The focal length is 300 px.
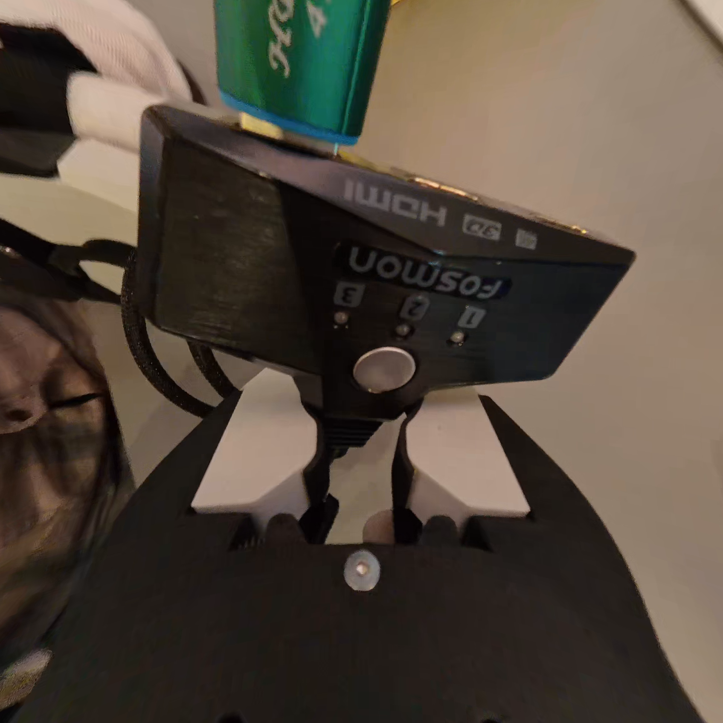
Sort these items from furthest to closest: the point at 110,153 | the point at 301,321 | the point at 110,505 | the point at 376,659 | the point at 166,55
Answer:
the point at 110,505, the point at 166,55, the point at 110,153, the point at 301,321, the point at 376,659

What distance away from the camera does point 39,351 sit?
0.846 ft

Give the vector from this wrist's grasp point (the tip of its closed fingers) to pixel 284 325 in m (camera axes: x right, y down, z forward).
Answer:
(-0.017, 0.007, -0.089)

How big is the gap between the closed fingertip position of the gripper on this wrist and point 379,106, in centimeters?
20.3

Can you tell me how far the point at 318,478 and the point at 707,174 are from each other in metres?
0.30

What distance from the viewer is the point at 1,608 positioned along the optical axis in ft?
0.69

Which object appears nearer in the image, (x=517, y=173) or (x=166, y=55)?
(x=166, y=55)

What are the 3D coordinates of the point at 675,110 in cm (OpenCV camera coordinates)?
(20.7, -16.5, 20.0)

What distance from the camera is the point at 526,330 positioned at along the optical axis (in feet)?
0.24

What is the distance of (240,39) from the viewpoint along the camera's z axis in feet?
0.14

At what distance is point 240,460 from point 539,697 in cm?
6.4

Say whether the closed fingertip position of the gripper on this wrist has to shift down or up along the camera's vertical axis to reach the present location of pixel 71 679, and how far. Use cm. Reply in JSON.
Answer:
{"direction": "down", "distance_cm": 5.8}

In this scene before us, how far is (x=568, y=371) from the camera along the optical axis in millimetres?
190

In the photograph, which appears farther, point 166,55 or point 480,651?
point 166,55

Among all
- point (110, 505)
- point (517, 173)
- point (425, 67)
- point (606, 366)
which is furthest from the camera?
point (110, 505)

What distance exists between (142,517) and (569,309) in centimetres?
10.3

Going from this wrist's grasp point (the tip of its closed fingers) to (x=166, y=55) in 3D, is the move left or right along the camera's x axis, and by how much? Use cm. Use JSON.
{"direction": "left", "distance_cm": 8.7}

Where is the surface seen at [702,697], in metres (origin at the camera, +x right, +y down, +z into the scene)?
(0.178, 0.175, 0.158)

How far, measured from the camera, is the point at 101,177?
82 millimetres

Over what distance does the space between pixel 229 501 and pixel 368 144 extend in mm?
263

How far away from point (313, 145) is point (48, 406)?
1.029 feet

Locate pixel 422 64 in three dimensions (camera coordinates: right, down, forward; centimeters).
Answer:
(4.7, -23.1, 23.6)

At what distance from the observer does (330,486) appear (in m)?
0.20

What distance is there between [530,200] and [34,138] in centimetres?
24.6

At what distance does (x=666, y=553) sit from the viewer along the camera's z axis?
16.9 centimetres

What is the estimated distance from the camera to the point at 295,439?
78mm

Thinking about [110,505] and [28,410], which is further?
[110,505]
